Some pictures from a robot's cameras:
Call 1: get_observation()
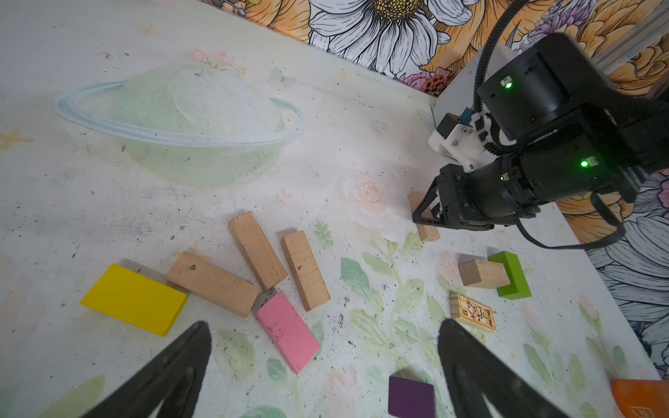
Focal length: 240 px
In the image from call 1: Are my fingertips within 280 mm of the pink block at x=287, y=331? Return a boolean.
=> True
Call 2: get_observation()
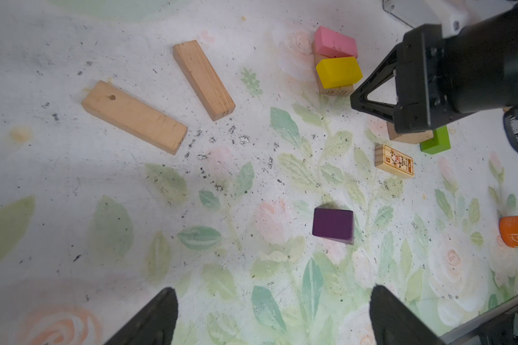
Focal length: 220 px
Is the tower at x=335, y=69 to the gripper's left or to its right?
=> Hmm, right.
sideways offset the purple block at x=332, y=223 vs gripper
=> Looks like 64 mm right.
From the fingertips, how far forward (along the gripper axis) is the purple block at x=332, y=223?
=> Approximately 132 mm.
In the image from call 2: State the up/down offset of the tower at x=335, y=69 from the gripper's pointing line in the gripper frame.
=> Nudge it 72 mm up.
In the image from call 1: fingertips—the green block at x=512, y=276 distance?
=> Around 379 mm to the green block at x=512, y=276.
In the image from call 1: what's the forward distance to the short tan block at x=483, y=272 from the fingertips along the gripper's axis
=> 185 mm in the pointing direction.
